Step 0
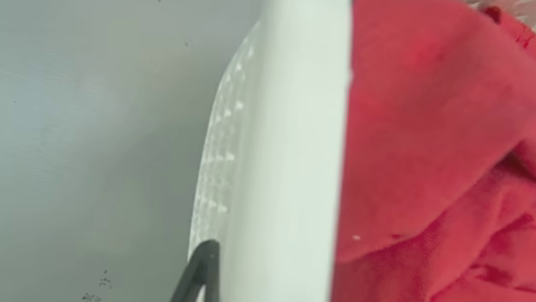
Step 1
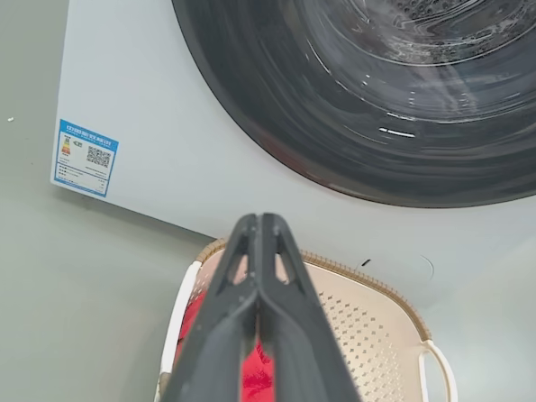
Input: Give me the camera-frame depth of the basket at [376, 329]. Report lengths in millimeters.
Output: 552 mm
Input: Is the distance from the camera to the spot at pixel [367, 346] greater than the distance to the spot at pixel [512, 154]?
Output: yep
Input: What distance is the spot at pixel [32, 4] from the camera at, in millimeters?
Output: 826 mm
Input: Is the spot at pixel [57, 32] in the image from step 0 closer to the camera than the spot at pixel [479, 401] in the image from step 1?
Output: yep
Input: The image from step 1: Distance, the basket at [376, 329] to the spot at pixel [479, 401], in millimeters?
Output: 313 mm
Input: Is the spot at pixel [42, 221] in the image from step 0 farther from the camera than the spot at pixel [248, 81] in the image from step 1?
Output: nope
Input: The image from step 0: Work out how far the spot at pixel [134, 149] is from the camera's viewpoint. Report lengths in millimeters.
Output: 344 mm
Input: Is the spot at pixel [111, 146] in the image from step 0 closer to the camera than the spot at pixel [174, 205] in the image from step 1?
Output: yep
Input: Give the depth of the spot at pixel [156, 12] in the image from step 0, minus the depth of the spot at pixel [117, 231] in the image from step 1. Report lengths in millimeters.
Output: -243 mm
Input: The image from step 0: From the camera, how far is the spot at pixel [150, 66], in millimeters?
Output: 352 mm
